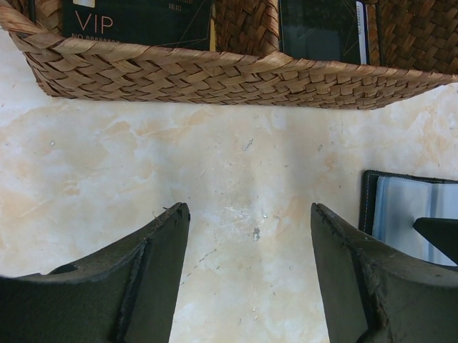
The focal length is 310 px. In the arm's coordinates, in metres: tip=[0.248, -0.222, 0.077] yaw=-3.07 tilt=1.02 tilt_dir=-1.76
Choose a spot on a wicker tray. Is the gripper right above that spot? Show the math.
Wicker tray: at (421, 28)
Where the gripper would land: (212, 209)
Gap right in the picture ≈ 0.150 m
Gap up in the picture ≈ 0.138 m
Picture right, in the arm's axes = (cos(yaw), sin(yaw)) = (cos(-3.07), sin(-3.07)) = (-0.997, -0.072)
Picture up, in the arm's axes = (-sin(yaw), cos(yaw)) = (0.072, -0.997)
Move = gap right · picture right + gap up · picture up = 0.150 · (-0.997, -0.072) + 0.138 · (0.072, -0.997) = (-0.140, -0.148) m
Goal = tip + move = (0.248, -0.222) + (-0.140, -0.148) = (0.108, -0.370) m
Length of the move = √((-0.140)² + (-0.148)²) = 0.204 m
Lined up (within 0.02 m)? 0.204 ≥ 0.02, so no
